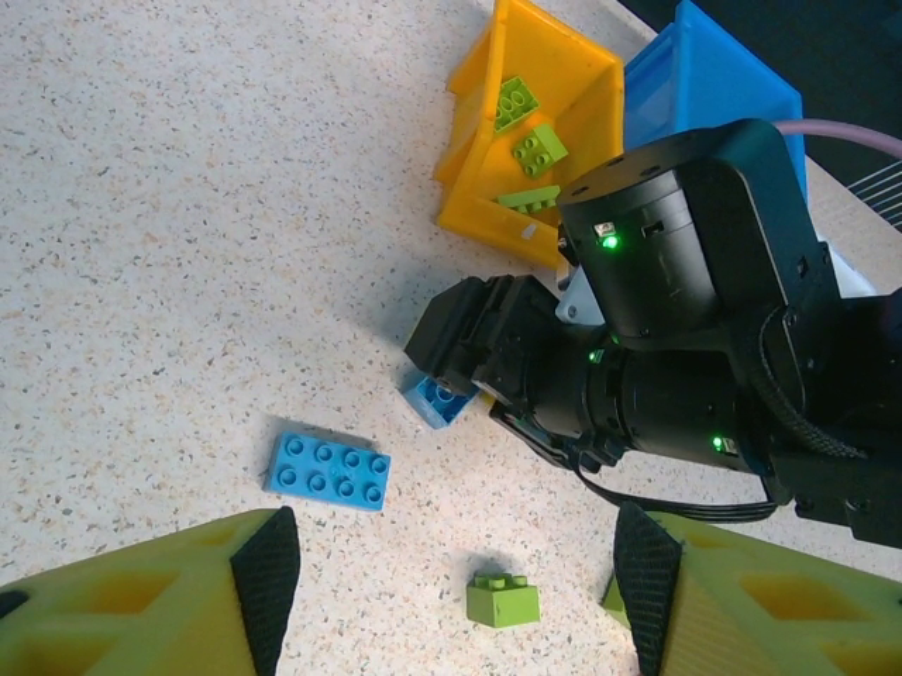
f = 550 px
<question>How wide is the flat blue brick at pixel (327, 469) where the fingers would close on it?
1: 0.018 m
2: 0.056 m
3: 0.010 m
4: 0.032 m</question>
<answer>4</answer>
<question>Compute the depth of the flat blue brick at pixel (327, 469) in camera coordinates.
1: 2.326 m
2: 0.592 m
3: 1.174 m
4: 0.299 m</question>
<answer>4</answer>
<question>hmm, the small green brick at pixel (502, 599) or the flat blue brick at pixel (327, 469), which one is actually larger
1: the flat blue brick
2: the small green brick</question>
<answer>1</answer>
